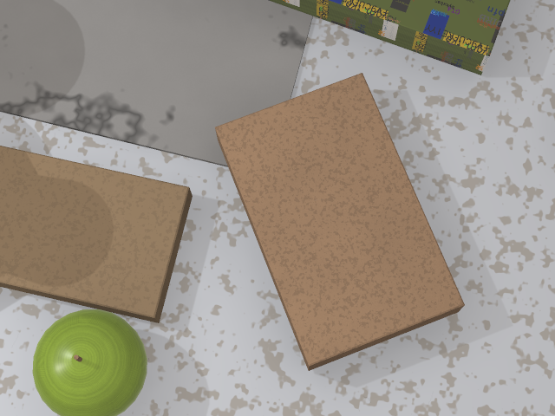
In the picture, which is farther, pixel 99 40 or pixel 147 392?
pixel 99 40

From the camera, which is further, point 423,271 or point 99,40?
point 99,40

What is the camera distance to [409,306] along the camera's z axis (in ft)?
1.893

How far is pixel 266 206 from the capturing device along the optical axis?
1.947 ft

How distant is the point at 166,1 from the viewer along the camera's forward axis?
0.657 m

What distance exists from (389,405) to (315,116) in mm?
172

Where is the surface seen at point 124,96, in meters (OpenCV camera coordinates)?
(-0.094, -0.069, 0.640)

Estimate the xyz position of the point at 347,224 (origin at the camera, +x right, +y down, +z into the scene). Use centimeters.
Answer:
(4.0, 0.9, 59.0)

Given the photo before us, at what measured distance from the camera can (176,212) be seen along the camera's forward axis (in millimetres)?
602

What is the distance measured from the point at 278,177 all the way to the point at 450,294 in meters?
0.118

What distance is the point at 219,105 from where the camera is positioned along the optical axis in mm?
638

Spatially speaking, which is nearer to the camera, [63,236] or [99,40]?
[63,236]

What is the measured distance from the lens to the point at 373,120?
60.6cm

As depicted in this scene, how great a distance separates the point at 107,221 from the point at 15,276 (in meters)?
0.060

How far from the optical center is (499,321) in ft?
1.979

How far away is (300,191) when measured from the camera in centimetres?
59.5

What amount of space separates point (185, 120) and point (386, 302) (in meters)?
0.168

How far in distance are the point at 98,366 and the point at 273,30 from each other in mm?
239

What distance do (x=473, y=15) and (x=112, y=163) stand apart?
0.769 ft

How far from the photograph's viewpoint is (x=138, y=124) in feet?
2.085

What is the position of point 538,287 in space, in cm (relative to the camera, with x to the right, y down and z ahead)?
(15.3, 4.6, 60.8)
